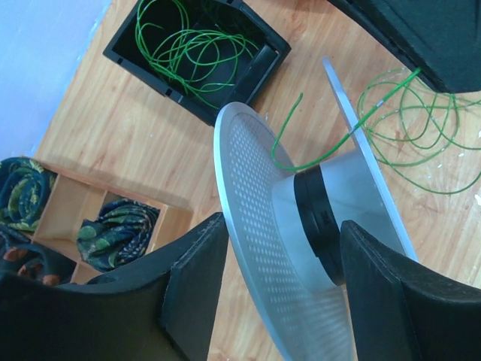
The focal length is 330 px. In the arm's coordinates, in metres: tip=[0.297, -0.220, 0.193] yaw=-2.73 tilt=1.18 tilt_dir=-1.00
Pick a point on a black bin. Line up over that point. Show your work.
Black bin: at (228, 15)
Spot straight below the gripper: (304, 232)
Gap right in the image ~ -0.114 m
Gap up in the image ~ 0.248 m
Image right, in the arm's axes = (cos(yaw), sin(yaw)) = (cos(-2.73), sin(-2.73)) = (-0.916, -0.400)
Image up, in the arm's axes = (-sin(yaw), cos(yaw)) = (0.400, -0.916)
Move = gap right * image right + gap up * image up = -0.114 * (-0.916, -0.400) + 0.248 * (0.400, -0.916) = (0.204, -0.182) m
Goal = tip + move = (0.297, -0.220) + (0.204, -0.182) = (0.501, -0.402) m
Length of the move = sqrt(0.204**2 + (-0.182)**2) = 0.273 m
Lined up already (within 0.02 m)? 0.273 >= 0.02, so no
